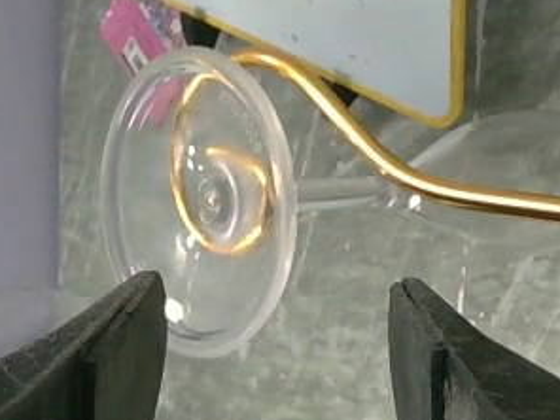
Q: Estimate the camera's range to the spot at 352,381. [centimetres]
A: 50.6 cm
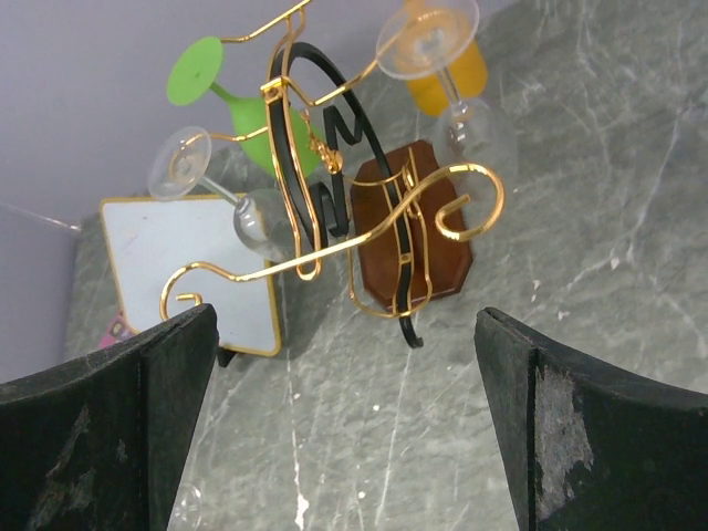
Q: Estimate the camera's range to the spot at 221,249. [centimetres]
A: 55.5 cm
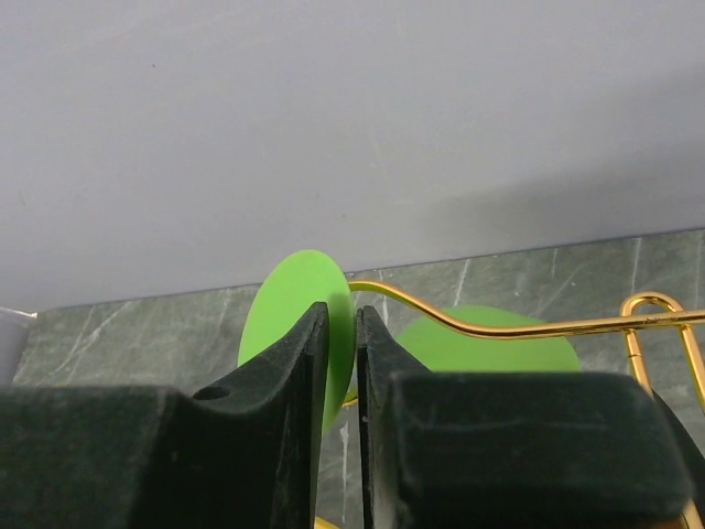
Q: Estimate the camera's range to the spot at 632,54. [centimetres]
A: 22.1 cm
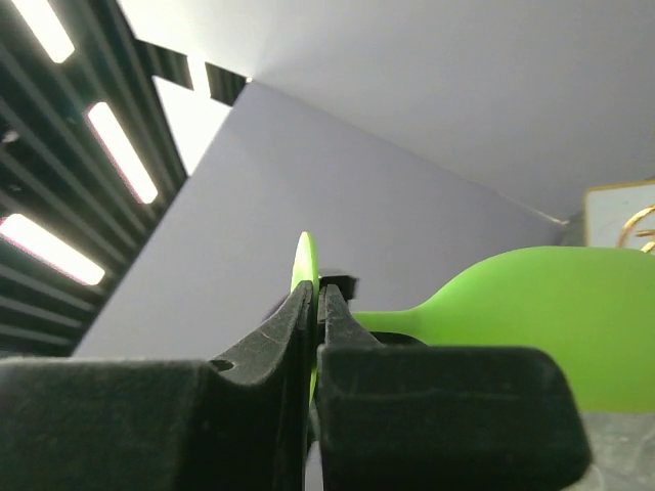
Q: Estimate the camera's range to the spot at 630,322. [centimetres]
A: 14.9 cm
